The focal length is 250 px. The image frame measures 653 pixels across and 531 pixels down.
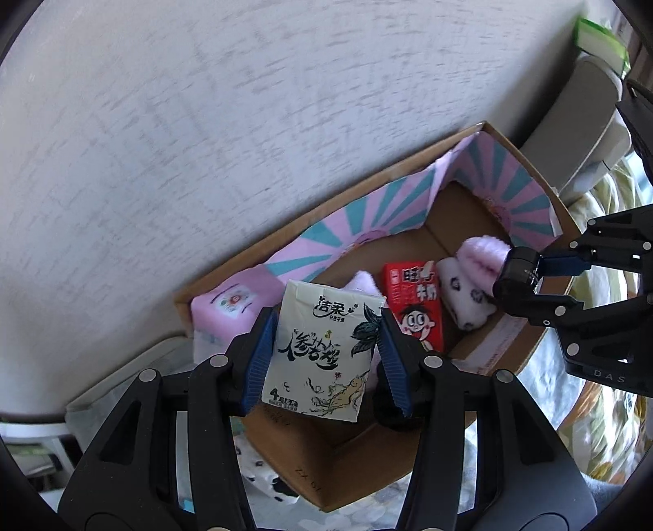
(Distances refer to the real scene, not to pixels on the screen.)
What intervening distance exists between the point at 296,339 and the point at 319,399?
0.029 m

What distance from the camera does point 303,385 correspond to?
0.101 meters

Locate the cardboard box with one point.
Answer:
(527, 347)

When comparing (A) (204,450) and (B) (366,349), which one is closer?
(A) (204,450)

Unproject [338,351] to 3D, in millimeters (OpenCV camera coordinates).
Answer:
(5, 38, 104)

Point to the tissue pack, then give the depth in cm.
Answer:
(323, 351), 10.4 cm

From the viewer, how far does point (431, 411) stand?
0.173 feet

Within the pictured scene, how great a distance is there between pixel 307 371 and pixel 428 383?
5.4cm

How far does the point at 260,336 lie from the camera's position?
0.089 metres

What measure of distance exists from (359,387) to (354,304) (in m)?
0.037

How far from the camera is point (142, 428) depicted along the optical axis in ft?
0.135

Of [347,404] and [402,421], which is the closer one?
[347,404]

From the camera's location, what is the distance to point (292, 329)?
10.6 centimetres

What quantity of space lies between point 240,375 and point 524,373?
0.322 meters

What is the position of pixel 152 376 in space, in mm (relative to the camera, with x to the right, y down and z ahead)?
(-55, 36, 59)

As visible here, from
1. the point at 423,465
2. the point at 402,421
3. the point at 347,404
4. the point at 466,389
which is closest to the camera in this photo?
the point at 423,465

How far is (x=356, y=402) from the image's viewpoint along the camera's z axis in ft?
0.324

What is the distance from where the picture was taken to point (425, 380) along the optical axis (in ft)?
0.223

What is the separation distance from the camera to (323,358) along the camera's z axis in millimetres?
103
